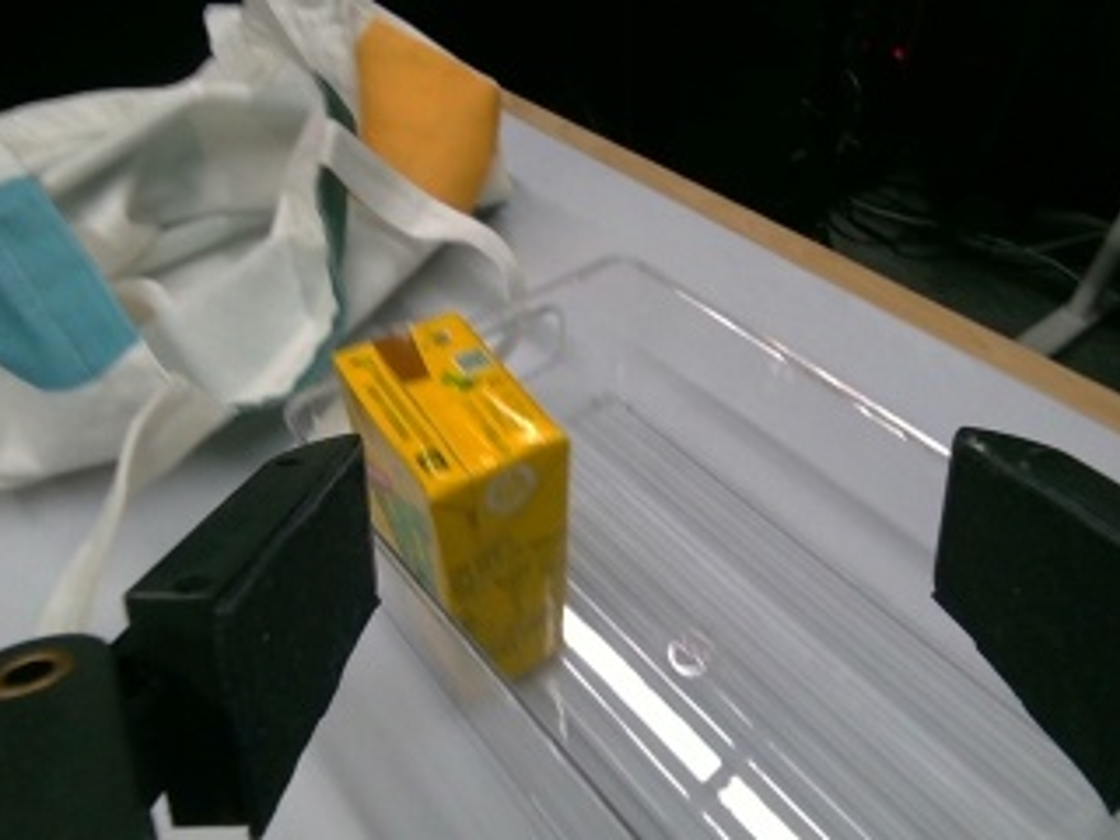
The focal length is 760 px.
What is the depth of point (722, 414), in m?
0.369
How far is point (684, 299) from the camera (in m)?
0.435
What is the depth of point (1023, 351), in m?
0.422
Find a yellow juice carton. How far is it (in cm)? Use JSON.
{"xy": [463, 484], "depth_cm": 18.4}
